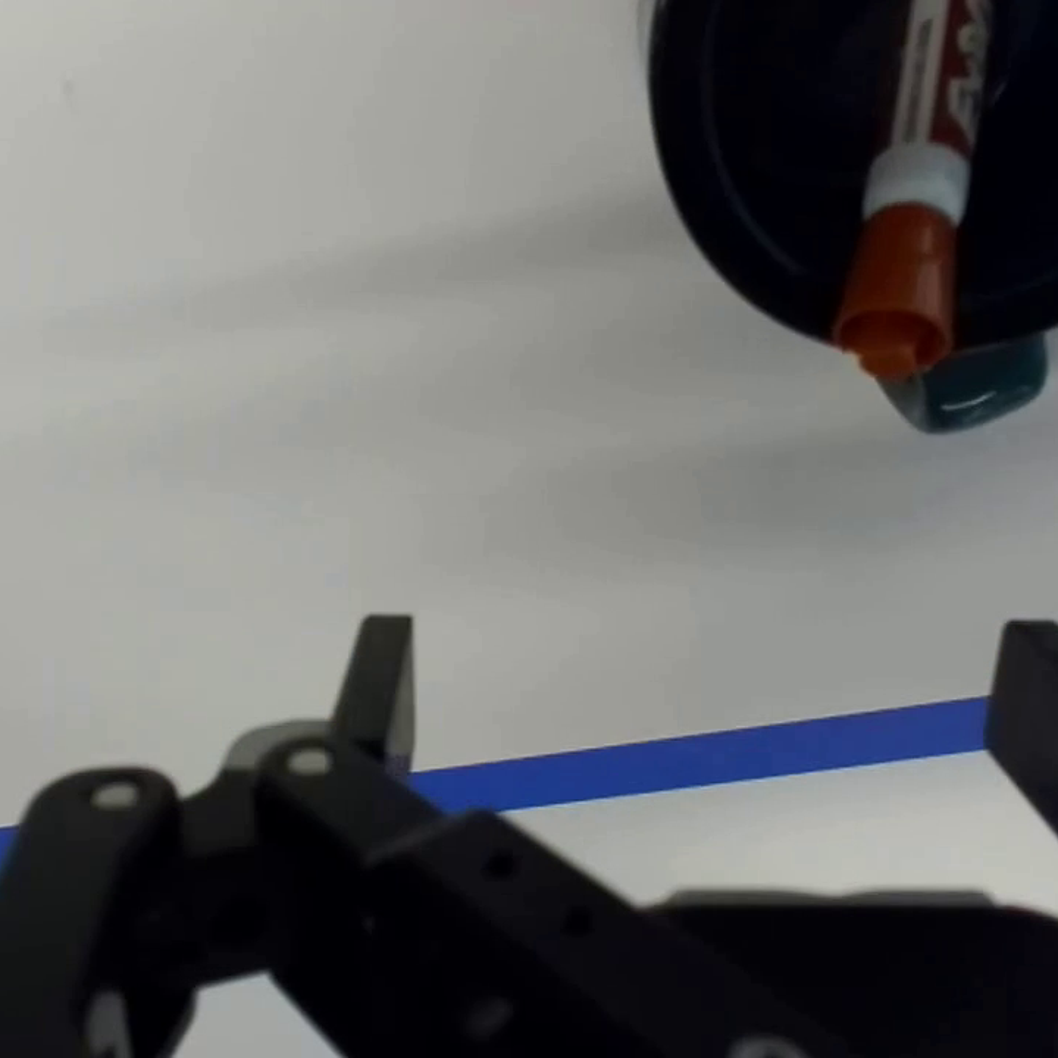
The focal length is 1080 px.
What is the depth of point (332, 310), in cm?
29.2
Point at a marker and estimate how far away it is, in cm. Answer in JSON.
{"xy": [897, 288], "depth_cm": 17.4}
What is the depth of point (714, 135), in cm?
18.3
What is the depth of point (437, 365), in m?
0.299
